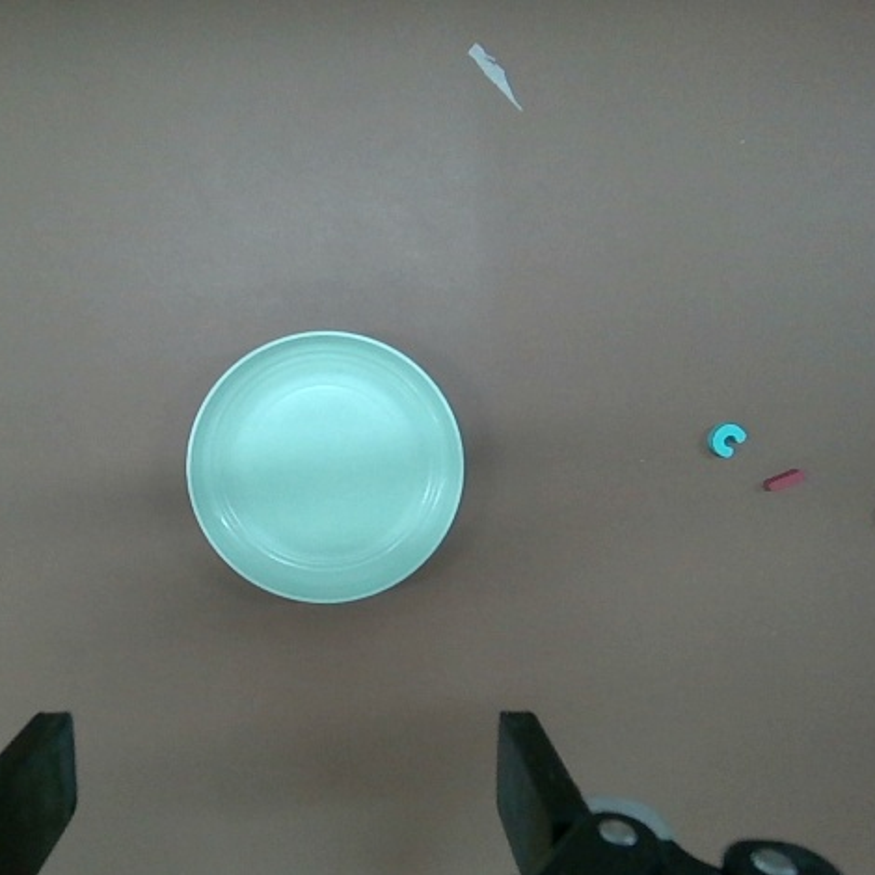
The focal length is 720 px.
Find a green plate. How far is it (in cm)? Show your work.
Pixel: (324, 455)
Edges: (187, 467), (462, 467)
Apparent size = 462 − 187 = 275 px
True size ≈ 19.8 cm
Depth = focal length × true size / apparent size = 720 × 19.8 / 275 = 51.8 cm
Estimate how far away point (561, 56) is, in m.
0.497
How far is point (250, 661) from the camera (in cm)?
56.9
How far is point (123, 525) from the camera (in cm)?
55.0
